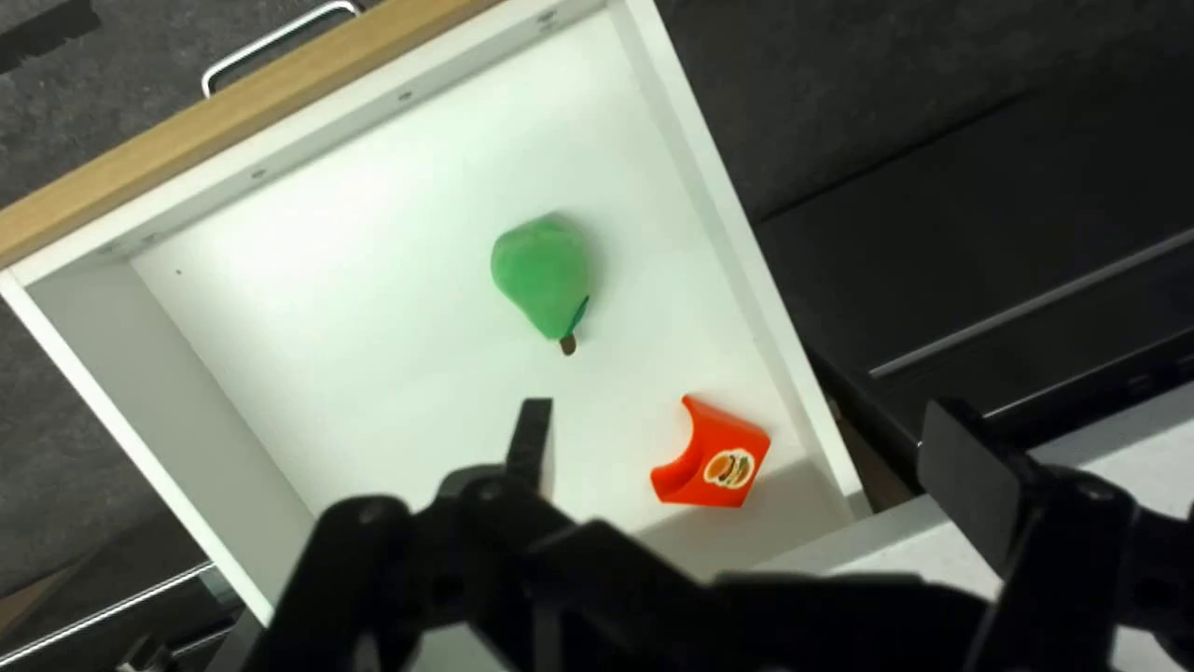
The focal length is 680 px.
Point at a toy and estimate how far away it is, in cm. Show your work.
Location: (742, 428)
Opposite edges: (691, 505), (729, 413)
Size in pixels = √((729 − 691)² + (505 − 413)²) = 100 px
Real size ≈ 7.7 cm
Distance = focal length × real size / size in pixels = 680 × 7.7 / 100 = 52.4 cm
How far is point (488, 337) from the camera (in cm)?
50.2
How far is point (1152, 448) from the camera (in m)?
0.362
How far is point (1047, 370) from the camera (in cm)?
43.7
